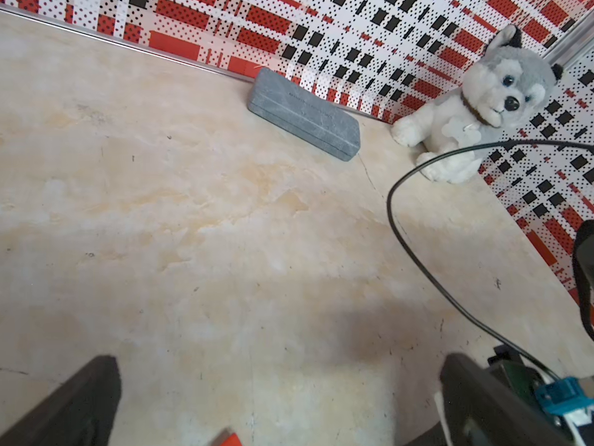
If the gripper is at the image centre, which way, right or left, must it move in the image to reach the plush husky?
Right
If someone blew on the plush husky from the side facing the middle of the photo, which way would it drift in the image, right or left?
Right
